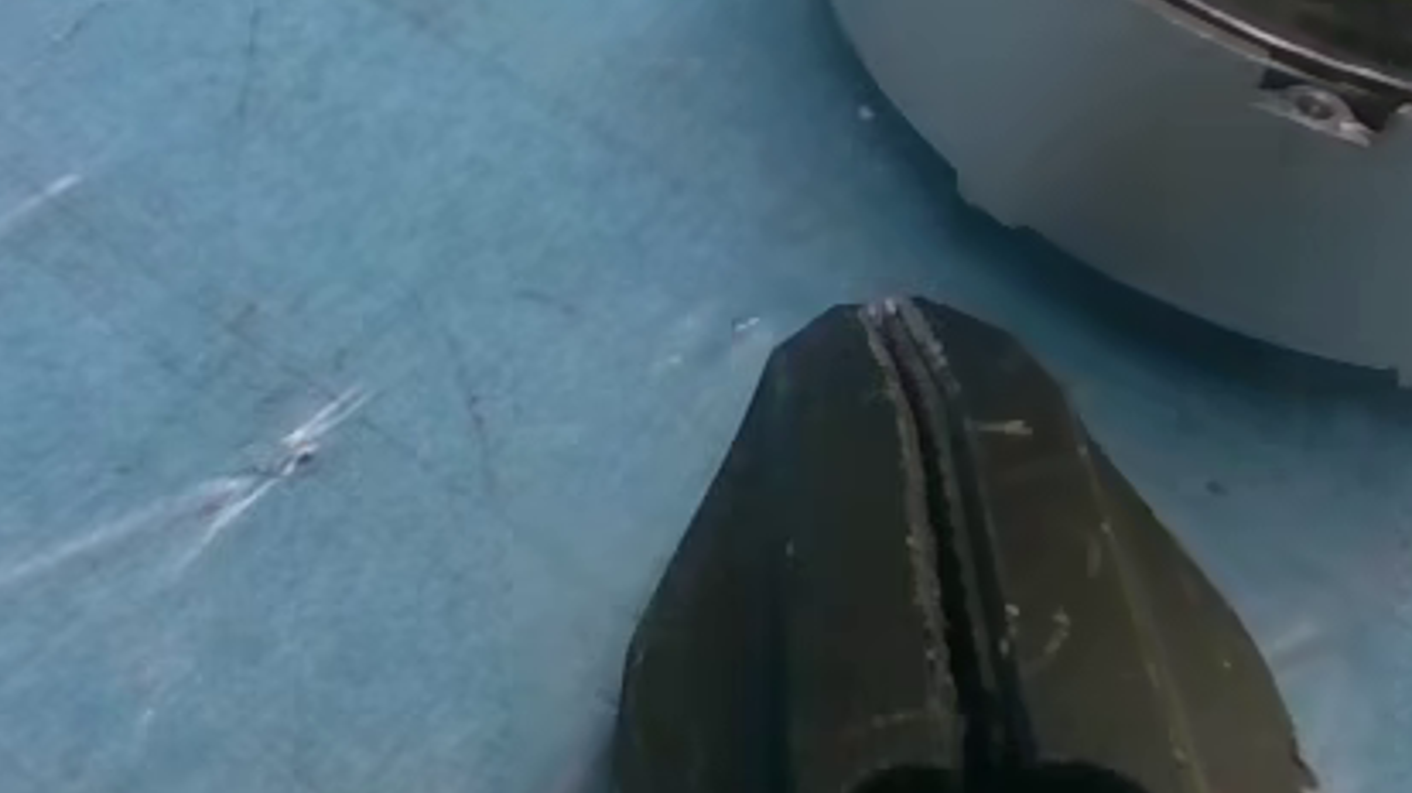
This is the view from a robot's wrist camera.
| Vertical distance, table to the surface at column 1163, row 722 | 3.1 centimetres |
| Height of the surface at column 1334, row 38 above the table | 3.3 centimetres |
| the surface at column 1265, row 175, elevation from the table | 2.4 centimetres |
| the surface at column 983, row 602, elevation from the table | 2.9 centimetres |
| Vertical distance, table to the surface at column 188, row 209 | 0.0 centimetres |
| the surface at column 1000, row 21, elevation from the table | 2.4 centimetres |
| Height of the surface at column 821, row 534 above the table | 2.6 centimetres |
